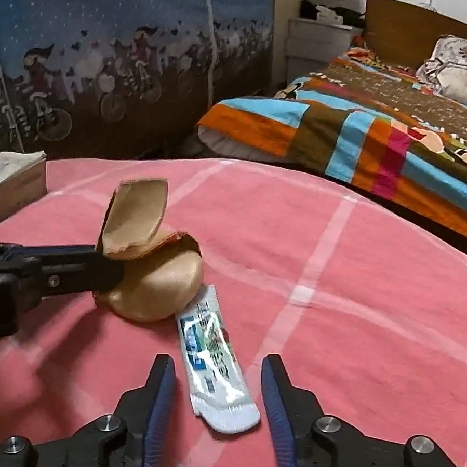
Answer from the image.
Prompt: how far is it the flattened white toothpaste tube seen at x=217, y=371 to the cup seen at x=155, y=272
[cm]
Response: 5.5 cm.

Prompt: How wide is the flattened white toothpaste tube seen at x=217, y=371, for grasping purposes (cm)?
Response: 2.1 cm.

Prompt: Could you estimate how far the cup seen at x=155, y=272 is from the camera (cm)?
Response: 14.8 cm.

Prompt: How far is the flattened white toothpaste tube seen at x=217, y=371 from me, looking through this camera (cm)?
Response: 12.3 cm.

